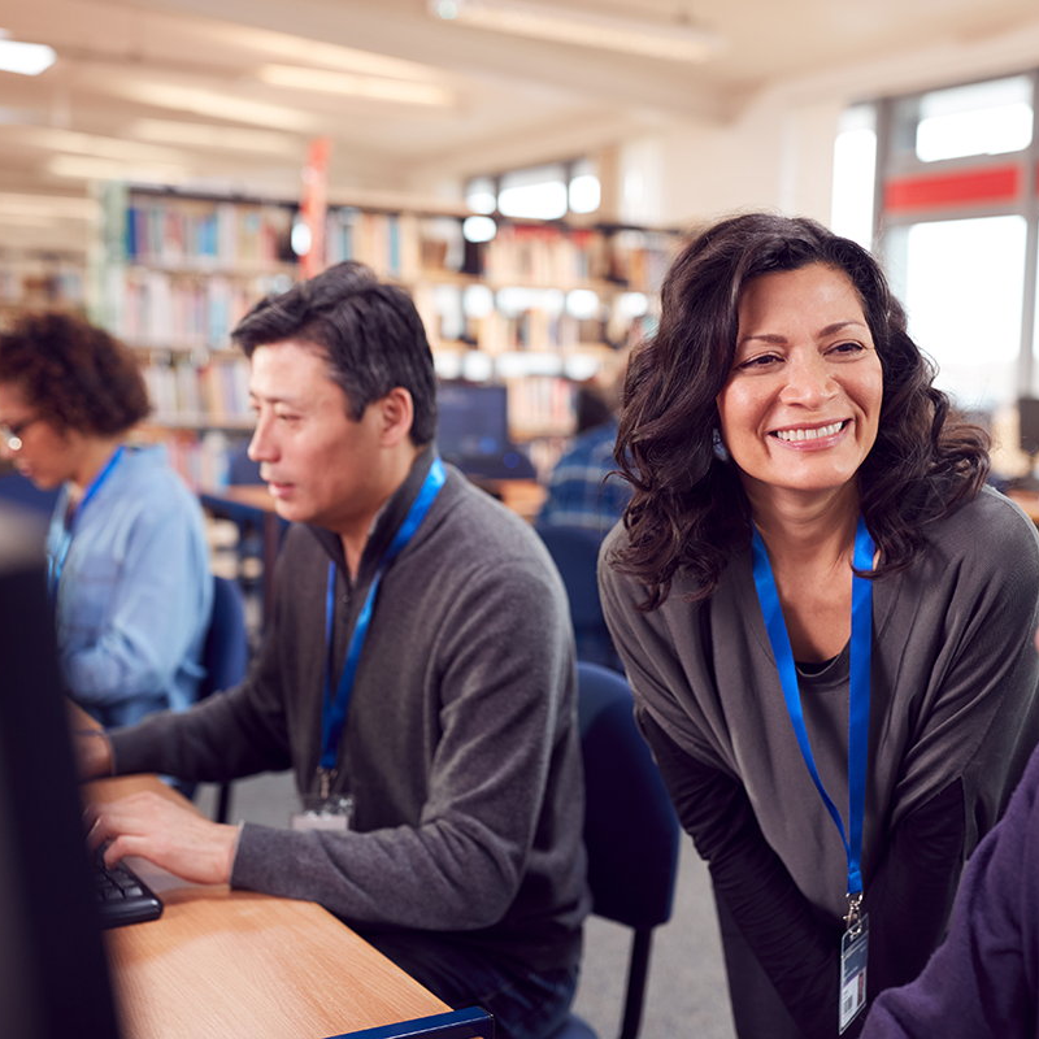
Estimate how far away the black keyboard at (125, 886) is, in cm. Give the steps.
Edges: (101, 850), (101, 925)
Actual size ≈ 7.4 cm
Apparent size = 925 - 850 = 75 px
Focal length ≈ 1120 px
Distance = focal length · actual size / apparent size = 1120 · 7.4 / 75 = 110.5 cm
